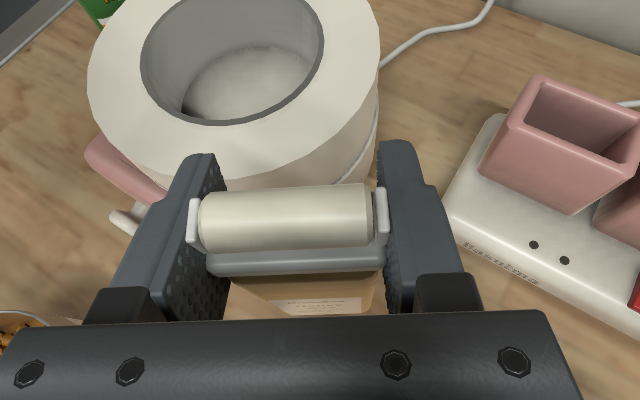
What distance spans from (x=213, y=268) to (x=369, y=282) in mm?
48

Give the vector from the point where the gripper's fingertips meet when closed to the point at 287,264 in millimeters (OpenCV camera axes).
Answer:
(-3, 20, -29)

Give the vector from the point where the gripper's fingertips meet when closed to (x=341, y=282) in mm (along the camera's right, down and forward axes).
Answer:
(12, 28, -16)

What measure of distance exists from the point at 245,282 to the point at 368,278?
3.7 cm

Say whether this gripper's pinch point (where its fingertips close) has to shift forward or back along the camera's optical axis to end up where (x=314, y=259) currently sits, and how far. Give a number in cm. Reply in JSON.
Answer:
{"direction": "back", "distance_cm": 3.0}

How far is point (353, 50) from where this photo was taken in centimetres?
23.1

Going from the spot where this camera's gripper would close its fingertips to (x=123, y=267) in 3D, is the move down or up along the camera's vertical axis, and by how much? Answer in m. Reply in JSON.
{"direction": "down", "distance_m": 0.019}

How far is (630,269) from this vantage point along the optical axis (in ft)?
0.80

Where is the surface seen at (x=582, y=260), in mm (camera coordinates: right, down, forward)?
(169, 39, 247)

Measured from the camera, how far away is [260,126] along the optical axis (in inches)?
8.44

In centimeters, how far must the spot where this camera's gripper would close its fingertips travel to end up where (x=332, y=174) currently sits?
11.8

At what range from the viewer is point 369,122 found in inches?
10.08

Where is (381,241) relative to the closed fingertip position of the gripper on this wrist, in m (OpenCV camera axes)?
(0.021, 0.013, -0.035)

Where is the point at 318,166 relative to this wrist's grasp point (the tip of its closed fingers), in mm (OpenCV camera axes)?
(5, -17, 94)

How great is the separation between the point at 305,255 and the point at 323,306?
0.07 metres

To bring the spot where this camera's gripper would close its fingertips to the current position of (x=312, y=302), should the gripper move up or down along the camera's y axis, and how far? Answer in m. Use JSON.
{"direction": "down", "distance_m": 0.044}

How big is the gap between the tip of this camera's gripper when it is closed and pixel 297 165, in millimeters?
81

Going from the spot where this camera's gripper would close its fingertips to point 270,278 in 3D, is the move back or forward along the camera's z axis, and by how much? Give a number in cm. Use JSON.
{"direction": "back", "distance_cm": 1.8}

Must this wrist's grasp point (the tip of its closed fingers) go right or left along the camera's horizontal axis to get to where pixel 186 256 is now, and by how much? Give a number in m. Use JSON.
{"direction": "left", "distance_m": 0.028}

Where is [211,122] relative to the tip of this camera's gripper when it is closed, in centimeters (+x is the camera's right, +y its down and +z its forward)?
(-5.6, -4.1, 8.6)
